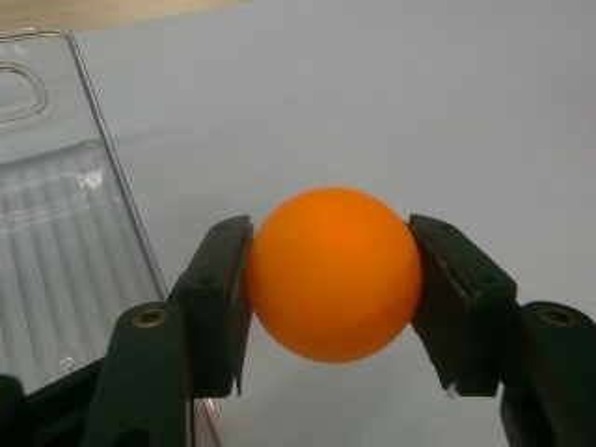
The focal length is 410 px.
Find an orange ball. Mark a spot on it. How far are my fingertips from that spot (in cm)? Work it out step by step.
Where the fingertips would meet: pixel (325, 250), depth ≈ 11.4 cm
Orange ball: pixel (332, 265), depth ≈ 6.8 cm
Forward = object depth − fingertip depth = 6.8 − 11.4 = -4.6 cm
Right of the fingertips ≈ -0.3 cm
Down from the fingertips ≈ 0.0 cm
Total distance = √(forward² + right² + down²) = √((-4.6)² + (-0.3)² + 0.0²) = 4.6 cm
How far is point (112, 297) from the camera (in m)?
0.198
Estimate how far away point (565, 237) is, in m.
0.258
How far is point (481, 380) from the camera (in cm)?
7.2
